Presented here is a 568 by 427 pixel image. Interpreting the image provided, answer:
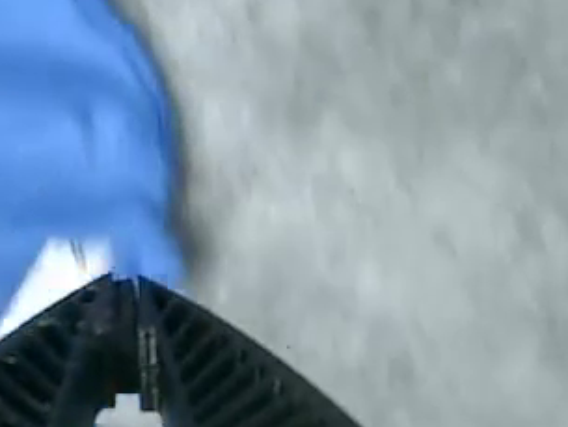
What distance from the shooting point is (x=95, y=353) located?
4.55 inches

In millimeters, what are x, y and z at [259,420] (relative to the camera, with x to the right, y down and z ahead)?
(-3, 25, 103)

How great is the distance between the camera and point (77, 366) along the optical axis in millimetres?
110

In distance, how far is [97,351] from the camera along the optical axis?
116 mm

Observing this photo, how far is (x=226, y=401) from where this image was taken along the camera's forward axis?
0.11 metres

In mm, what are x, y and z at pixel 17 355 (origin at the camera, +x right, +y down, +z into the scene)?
(-35, 19, 109)

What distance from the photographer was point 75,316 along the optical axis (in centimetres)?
12.0

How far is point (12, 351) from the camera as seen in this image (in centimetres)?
10.9

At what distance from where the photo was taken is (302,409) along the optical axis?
105mm

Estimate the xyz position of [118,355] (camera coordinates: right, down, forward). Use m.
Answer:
(-0.024, 0.021, 0.121)

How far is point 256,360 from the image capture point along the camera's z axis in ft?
0.37

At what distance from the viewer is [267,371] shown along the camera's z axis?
11.2cm
